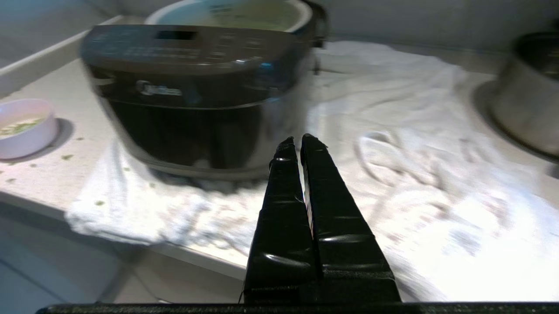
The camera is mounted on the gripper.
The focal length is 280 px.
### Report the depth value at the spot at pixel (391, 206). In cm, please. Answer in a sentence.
The depth of the spot at pixel (391, 206) is 33.8 centimetres.

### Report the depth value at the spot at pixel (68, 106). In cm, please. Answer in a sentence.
The depth of the spot at pixel (68, 106) is 55.9 centimetres.

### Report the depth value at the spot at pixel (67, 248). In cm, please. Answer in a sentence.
The depth of the spot at pixel (67, 248) is 61.0 centimetres.

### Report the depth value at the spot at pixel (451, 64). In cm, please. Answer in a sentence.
The depth of the spot at pixel (451, 64) is 61.8 centimetres.

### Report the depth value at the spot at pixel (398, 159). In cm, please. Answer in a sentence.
The depth of the spot at pixel (398, 159) is 40.0 centimetres.

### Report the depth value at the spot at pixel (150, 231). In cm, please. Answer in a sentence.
The depth of the spot at pixel (150, 231) is 34.9 centimetres.

